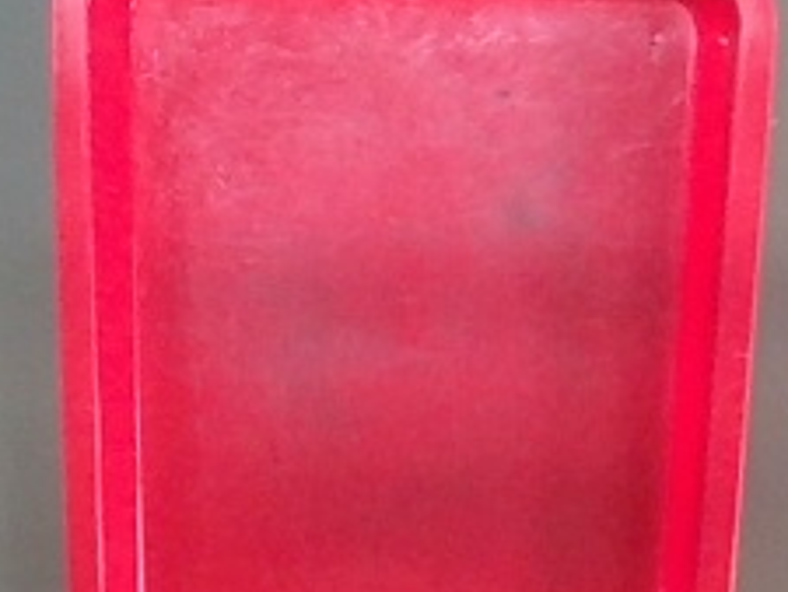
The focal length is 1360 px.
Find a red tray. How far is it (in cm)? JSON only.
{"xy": [411, 187], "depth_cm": 53.3}
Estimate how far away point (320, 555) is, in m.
0.566
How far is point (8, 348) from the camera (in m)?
0.550
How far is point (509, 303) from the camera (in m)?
0.543
